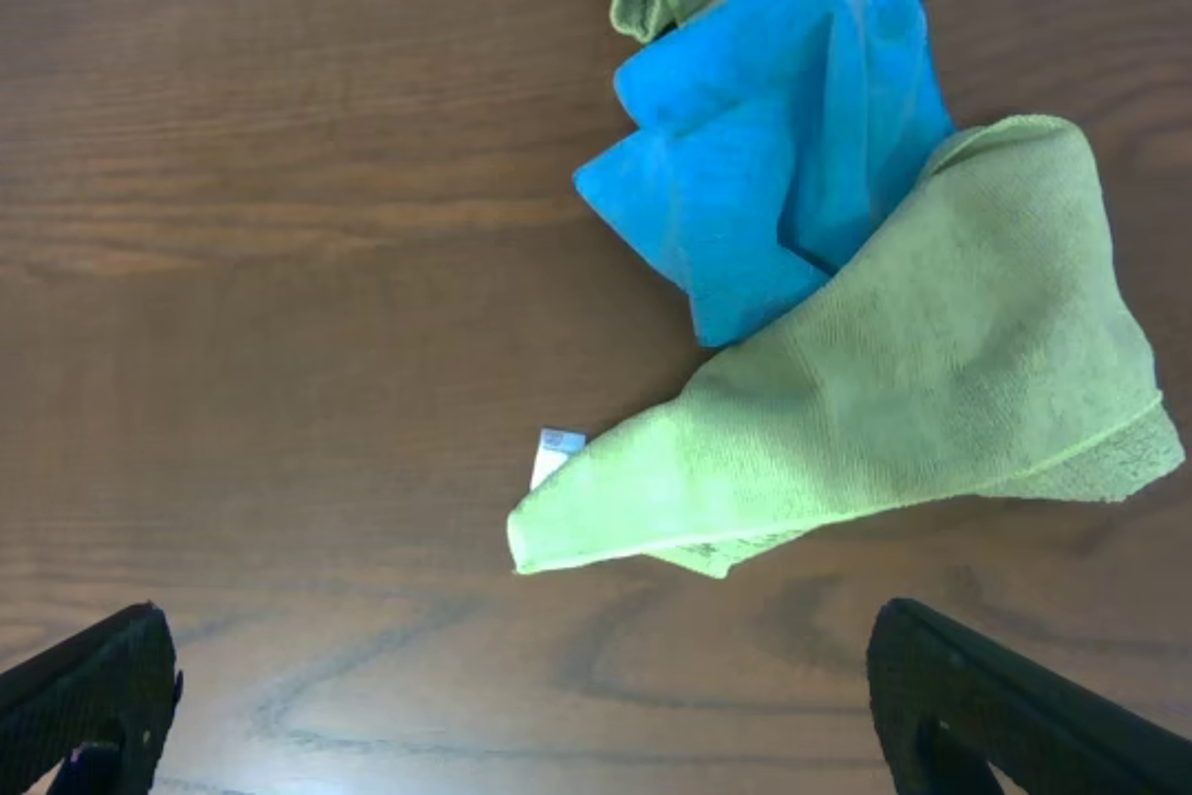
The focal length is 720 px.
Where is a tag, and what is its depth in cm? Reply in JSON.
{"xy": [563, 442], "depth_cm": 33.7}
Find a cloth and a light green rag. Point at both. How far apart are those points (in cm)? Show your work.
Cloth: at (784, 102), depth ≈ 31.1 cm
Light green rag: at (950, 378), depth ≈ 28.5 cm
Gap across the image ≈ 13.3 cm
Depth gap = 31.1 − 28.5 = 2.6 cm
Straight-line distance = √(gap across the image² + depth gap²) = √(13.3² + 2.6²) = 13.6 cm
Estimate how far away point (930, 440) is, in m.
0.275
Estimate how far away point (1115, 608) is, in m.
0.301
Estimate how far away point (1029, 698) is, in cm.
6.7
